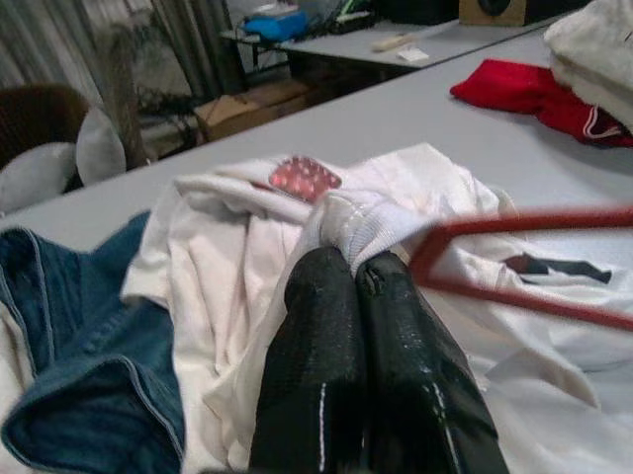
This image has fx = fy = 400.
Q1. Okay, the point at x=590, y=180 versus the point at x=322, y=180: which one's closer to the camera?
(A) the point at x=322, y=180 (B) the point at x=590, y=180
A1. A

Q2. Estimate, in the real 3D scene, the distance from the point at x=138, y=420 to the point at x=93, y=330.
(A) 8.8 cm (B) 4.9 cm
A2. A

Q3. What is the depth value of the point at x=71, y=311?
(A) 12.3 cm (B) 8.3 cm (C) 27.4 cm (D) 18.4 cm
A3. C

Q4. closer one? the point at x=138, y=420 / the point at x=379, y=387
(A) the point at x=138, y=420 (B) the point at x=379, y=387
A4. B

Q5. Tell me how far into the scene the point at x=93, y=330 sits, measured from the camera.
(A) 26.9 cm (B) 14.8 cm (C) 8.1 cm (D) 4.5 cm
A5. A

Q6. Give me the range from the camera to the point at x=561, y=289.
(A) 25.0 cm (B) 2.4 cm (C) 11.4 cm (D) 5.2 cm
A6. A

